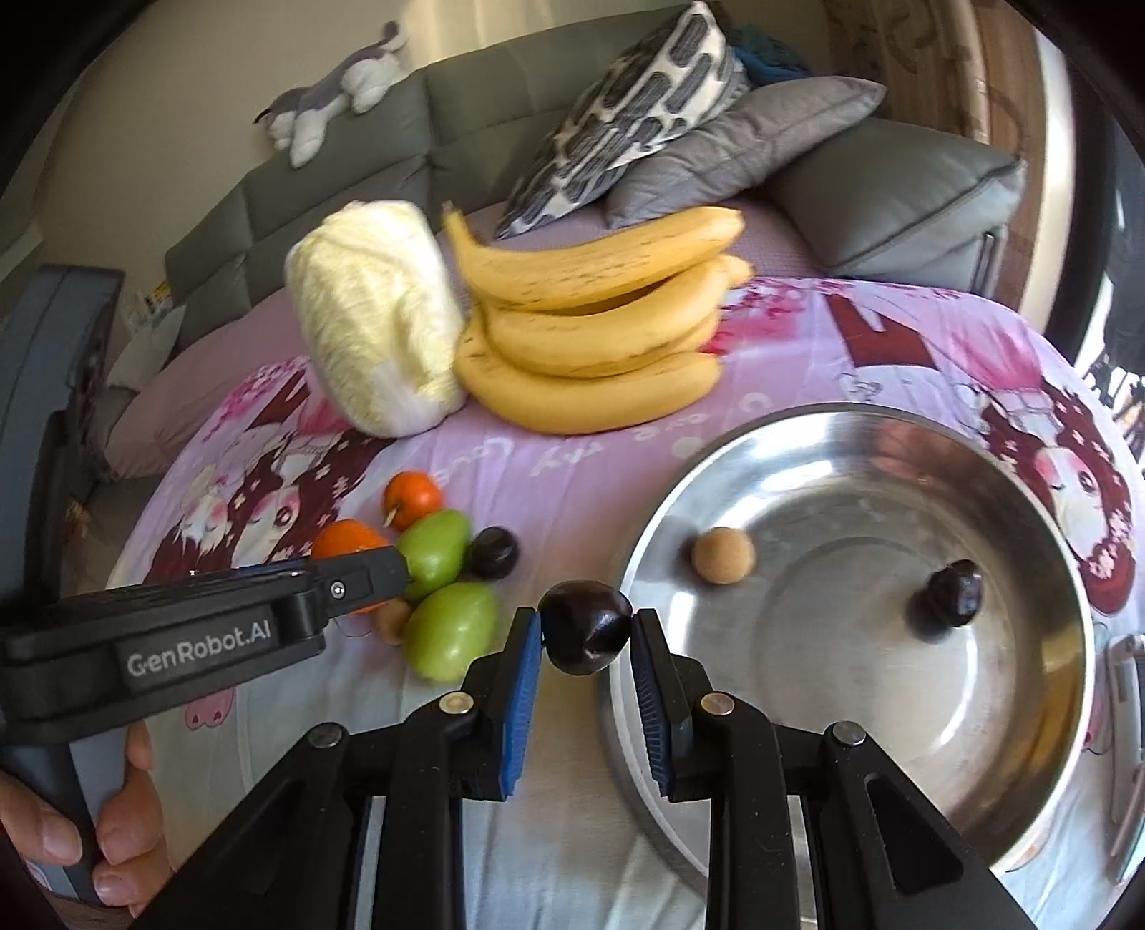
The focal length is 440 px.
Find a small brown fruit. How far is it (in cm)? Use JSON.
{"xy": [394, 617], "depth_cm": 19.9}
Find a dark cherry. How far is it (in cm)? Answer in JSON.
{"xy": [949, 594], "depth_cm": 13.8}
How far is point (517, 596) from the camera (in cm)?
21.1
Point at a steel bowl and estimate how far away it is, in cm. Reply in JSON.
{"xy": [845, 423], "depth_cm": 19.2}
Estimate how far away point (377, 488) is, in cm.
28.2
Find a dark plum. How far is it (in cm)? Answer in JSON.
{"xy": [585, 627], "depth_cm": 11.8}
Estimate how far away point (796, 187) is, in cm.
38.6
